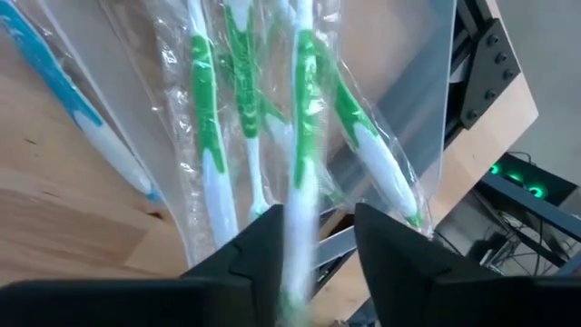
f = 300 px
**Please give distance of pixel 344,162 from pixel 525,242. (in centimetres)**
approx. 218.0 centimetres

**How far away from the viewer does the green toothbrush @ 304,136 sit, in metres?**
approx. 0.118 metres

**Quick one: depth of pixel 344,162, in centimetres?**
approx. 22.5 centimetres

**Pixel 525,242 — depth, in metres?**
approx. 1.819 metres

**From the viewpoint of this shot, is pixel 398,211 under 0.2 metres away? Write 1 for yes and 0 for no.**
1

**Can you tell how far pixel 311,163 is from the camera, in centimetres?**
approx. 11.7 centimetres

